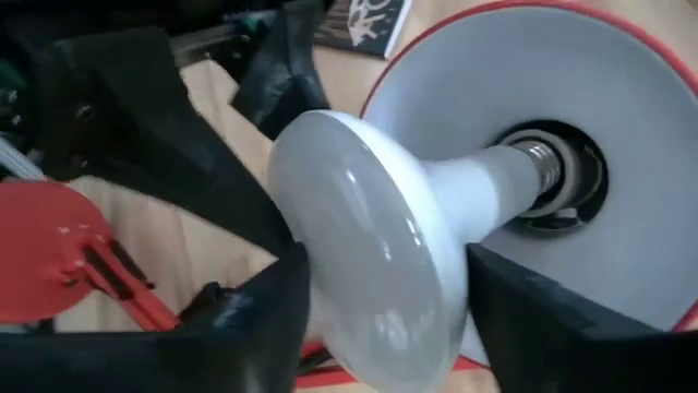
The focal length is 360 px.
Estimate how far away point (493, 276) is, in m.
0.085
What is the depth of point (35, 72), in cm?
7.9
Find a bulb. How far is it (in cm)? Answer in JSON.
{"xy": [386, 212], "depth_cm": 8.7}
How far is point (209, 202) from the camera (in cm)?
10.7
